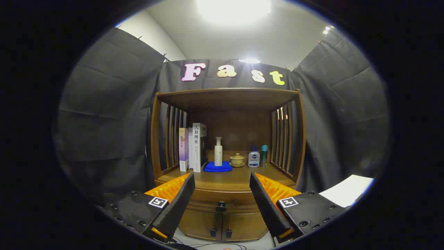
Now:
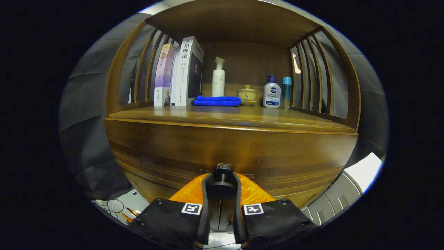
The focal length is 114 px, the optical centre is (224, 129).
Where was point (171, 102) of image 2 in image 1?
[190, 167]
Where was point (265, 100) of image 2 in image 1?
[249, 163]
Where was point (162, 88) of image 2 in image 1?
[184, 161]
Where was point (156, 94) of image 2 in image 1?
[181, 165]
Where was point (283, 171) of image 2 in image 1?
[247, 206]
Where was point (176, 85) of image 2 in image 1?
[193, 160]
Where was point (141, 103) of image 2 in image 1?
[172, 168]
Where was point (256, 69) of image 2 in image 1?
[244, 137]
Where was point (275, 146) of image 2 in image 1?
[240, 198]
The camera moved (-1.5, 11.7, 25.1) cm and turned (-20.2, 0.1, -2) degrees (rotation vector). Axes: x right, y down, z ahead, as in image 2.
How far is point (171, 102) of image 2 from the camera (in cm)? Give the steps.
Match in image 1: (190, 167)
Lens distortion: too large to triangulate
Estimated depth ~ 31.5 cm
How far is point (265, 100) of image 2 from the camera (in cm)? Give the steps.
Match in image 1: (249, 163)
Lens distortion: too large to triangulate
Estimated depth ~ 36.9 cm
